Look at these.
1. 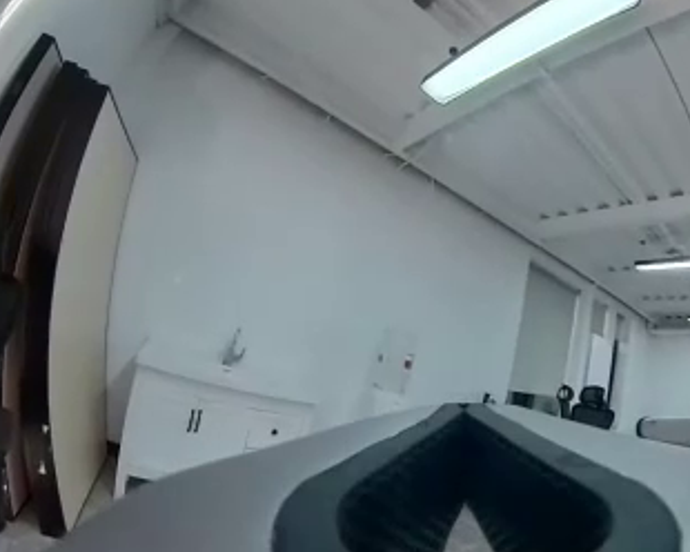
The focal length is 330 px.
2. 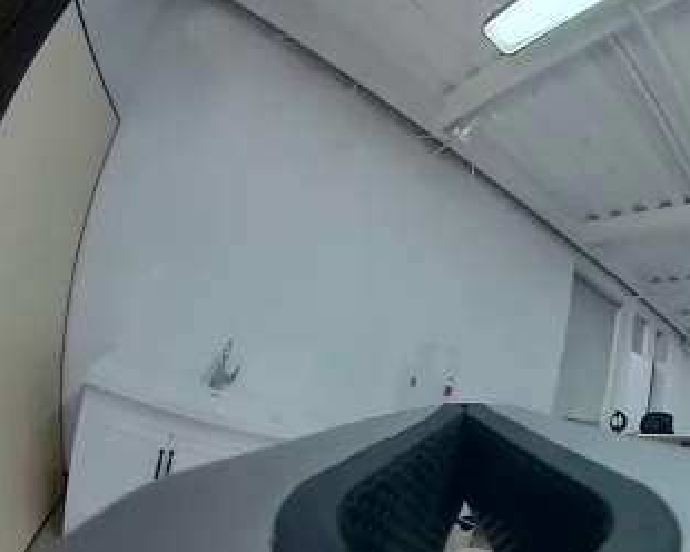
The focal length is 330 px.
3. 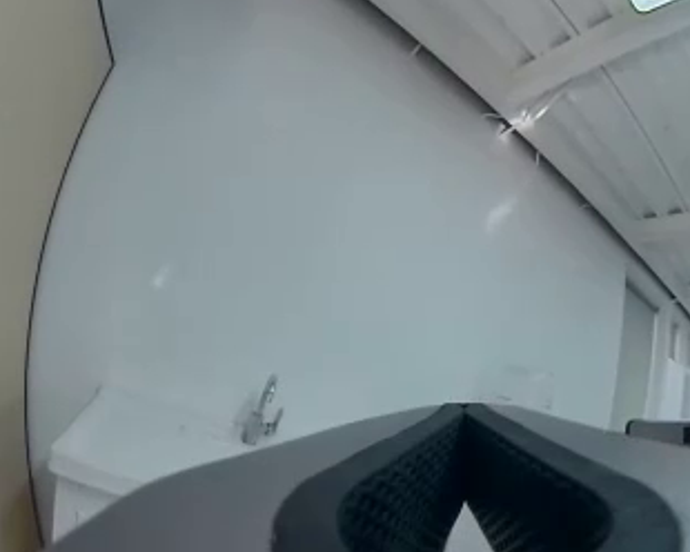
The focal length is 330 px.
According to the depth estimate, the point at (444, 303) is 1.62 m from the camera.
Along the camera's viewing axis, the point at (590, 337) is 2.15 m out.
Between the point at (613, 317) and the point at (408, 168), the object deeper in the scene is the point at (613, 317).
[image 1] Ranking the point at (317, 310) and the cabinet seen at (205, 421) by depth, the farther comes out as the point at (317, 310).
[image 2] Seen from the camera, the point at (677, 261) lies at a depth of 2.59 m.
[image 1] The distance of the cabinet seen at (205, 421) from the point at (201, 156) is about 1.66 m.
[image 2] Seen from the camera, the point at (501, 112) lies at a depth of 1.98 m.
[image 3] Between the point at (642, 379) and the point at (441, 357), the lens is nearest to the point at (441, 357).
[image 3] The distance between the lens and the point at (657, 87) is 1.15 m.
